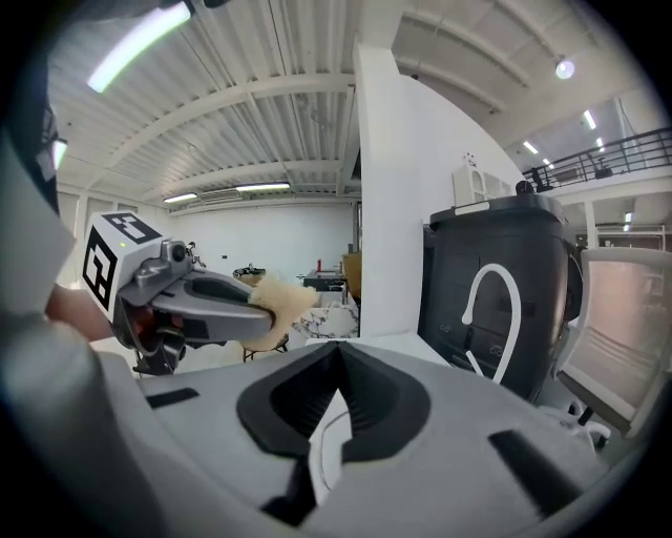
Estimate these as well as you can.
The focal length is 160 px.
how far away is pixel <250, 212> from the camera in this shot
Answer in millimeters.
4123 millimeters

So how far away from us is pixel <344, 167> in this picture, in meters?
2.676 meters

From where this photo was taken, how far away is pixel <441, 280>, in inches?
24.6 inches

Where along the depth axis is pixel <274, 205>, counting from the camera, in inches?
163.4 inches

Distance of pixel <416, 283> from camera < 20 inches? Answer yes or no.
no

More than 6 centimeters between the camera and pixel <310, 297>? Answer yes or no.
yes

